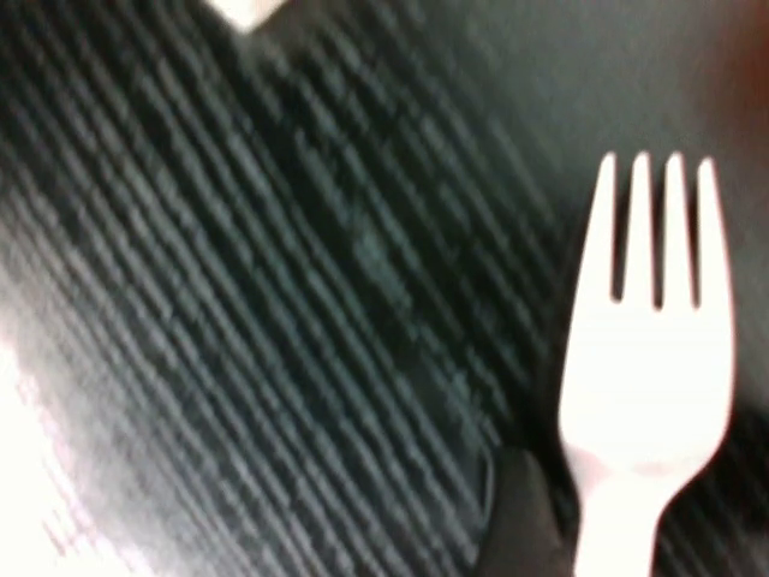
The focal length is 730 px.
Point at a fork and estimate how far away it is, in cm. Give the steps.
Location: (649, 397)
Edges: (565, 357), (734, 377)
Apparent size = sqrt((734 - 565)^2 + (377 - 357)^2) = 170 px
Physical size ≈ 2.7 cm
Distance from the camera = focal length * physical size / apparent size = 730 * 2.7 / 170 = 11.6 cm
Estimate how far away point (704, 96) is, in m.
0.120
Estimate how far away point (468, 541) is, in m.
0.130
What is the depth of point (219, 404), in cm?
13.0
